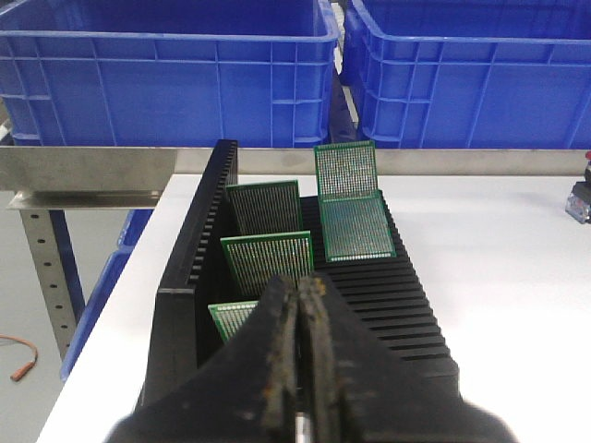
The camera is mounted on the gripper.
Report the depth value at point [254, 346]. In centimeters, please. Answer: 8.3
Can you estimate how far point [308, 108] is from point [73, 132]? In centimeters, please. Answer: 30.2
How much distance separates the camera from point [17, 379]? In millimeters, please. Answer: 1162
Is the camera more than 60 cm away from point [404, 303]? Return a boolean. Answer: false
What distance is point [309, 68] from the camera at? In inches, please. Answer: 21.4
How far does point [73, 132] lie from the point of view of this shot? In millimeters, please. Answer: 582
